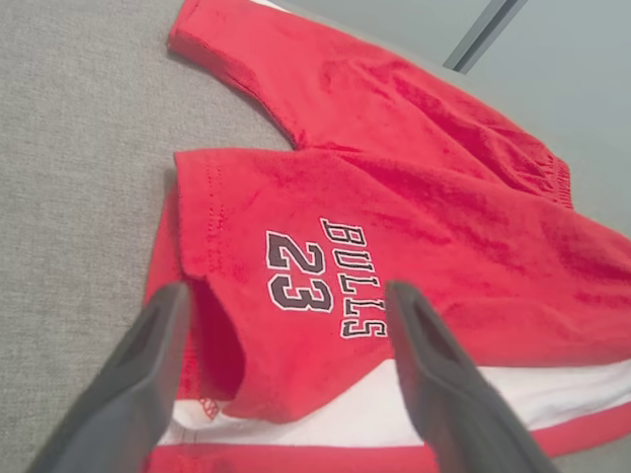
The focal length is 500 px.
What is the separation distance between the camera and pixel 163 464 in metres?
0.14

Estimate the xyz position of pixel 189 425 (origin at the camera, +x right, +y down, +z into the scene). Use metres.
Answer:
(-0.037, 0.056, 0.143)

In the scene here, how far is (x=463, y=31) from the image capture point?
2.817 ft

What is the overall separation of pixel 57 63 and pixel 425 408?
0.23 meters

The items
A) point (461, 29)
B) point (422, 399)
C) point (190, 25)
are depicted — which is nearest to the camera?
point (422, 399)

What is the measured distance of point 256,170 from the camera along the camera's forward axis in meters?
0.22

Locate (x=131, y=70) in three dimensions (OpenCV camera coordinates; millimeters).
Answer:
(-93, -84, 250)

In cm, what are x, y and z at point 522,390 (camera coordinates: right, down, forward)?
(9.7, 7.3, 23.4)

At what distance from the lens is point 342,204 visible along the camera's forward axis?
0.24 m

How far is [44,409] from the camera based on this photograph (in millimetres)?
141

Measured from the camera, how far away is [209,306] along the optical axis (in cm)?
17.5

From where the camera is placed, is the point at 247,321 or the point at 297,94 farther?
the point at 297,94

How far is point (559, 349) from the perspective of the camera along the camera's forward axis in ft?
0.81

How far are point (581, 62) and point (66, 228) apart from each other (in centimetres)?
102.2

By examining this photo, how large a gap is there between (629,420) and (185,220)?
256mm

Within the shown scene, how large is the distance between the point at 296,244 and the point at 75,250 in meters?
0.09

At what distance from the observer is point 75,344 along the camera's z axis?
0.15 metres

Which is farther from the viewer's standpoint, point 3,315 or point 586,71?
point 586,71

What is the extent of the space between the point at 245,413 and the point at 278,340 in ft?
0.12

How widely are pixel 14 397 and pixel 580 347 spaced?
0.25 m

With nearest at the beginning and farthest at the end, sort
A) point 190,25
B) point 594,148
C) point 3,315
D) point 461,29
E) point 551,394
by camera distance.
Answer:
point 3,315, point 551,394, point 190,25, point 594,148, point 461,29

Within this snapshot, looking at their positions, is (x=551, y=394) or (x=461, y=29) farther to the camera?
(x=461, y=29)

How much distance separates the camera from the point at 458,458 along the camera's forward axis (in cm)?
6.8
